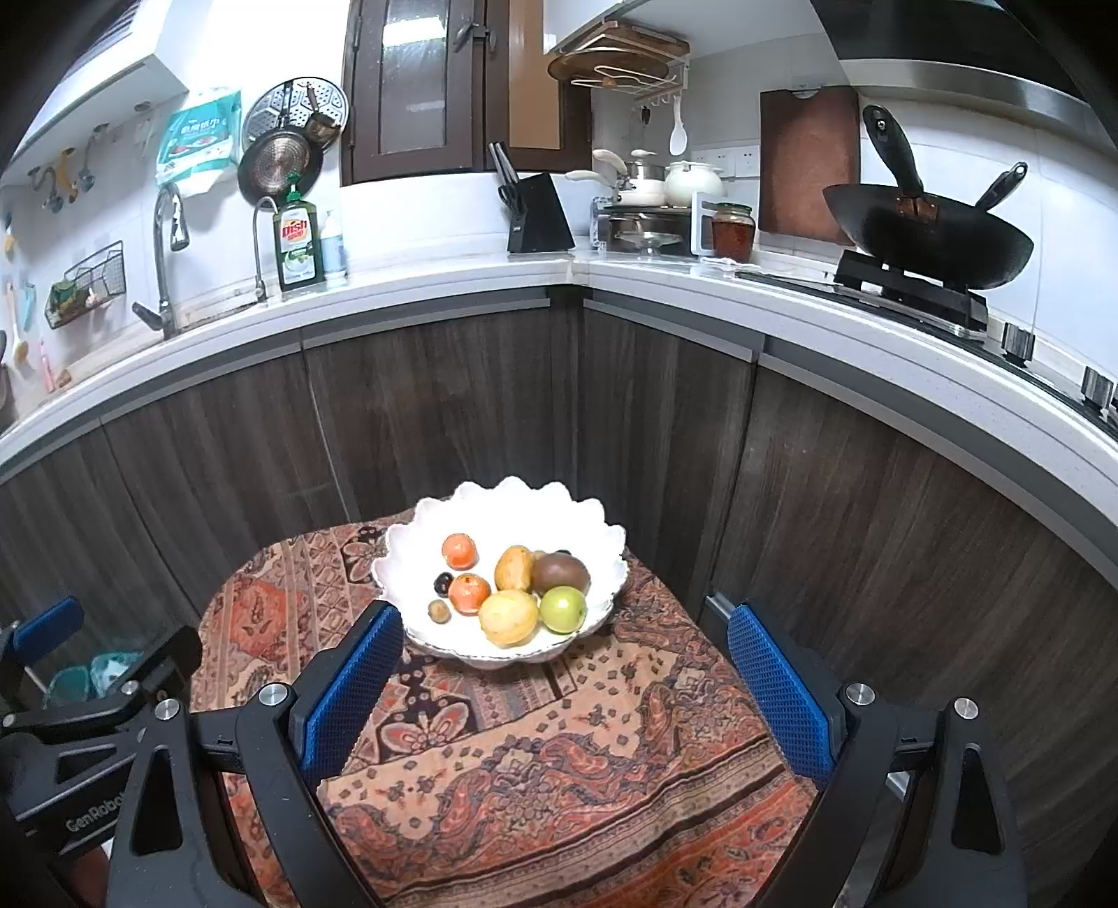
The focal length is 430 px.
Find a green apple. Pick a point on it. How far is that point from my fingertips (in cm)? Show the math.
Where the fingertips would meet: at (568, 599), depth ≈ 12.9 cm
Green apple: at (562, 610), depth ≈ 41.7 cm
Ahead = object depth − fingertip depth = 41.7 − 12.9 = 28.8 cm
Right of the fingertips ≈ -0.3 cm
Down from the fingertips ≈ 9.2 cm
Straight-line distance = √(ahead² + right² + down²) = √(28.8² + (-0.3)² + 9.2²) = 30.2 cm
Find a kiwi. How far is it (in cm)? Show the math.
Location: (560, 572)
Edge pixels: (532, 573), (588, 572)
Size in pixels = √((588 − 532)² + (573 − 572)²) = 56 px
True size ≈ 6.1 cm
Distance from the camera = focal length × true size / size in pixels = 430 × 6.1 / 56 = 46.8 cm
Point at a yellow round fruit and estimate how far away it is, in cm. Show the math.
Location: (507, 617)
Edge pixels: (480, 624), (538, 612)
Size in pixels = √((538 − 480)² + (624 − 612)²) = 59 px
True size ≈ 5.9 cm
Distance from the camera = focal length × true size / size in pixels = 430 × 5.9 / 59 = 43.0 cm
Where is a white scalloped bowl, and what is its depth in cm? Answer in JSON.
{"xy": [509, 506], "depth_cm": 57.4}
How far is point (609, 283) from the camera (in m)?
0.55
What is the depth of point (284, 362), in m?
0.52
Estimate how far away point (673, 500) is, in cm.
58.2
